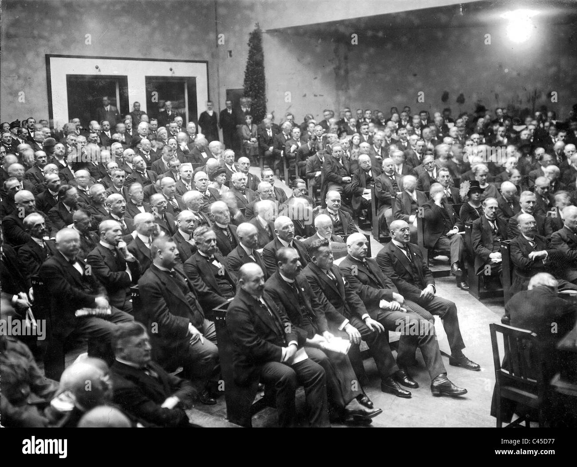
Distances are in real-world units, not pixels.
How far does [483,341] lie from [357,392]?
160 cm

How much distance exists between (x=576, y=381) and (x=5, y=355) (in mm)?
3315

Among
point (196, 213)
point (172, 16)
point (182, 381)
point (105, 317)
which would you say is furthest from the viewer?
point (172, 16)

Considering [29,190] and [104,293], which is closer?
[104,293]

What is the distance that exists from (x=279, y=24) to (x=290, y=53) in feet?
2.42

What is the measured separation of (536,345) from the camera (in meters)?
3.07

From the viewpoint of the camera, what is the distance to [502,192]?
6254 millimetres

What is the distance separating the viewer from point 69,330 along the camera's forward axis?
12.0ft

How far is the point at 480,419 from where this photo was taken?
11.8 ft

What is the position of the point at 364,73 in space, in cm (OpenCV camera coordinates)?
(152, -321, 1113)

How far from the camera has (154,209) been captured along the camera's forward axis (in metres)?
5.30

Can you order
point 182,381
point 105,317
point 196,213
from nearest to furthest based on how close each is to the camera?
point 182,381 → point 105,317 → point 196,213

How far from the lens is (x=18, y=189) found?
198 inches

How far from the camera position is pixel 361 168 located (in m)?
7.32

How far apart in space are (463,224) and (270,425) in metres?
3.36

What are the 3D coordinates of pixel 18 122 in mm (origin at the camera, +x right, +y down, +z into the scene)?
(-3759, -1547, 7738)

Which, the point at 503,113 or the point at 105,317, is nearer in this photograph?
the point at 105,317

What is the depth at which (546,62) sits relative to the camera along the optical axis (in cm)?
1066

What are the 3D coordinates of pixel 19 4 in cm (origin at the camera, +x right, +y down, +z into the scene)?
(-395, -336, 816)

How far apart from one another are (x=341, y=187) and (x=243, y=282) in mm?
4125

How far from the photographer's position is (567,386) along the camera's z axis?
3.18 meters

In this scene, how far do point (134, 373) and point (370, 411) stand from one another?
5.03 feet

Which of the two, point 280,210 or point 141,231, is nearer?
point 141,231
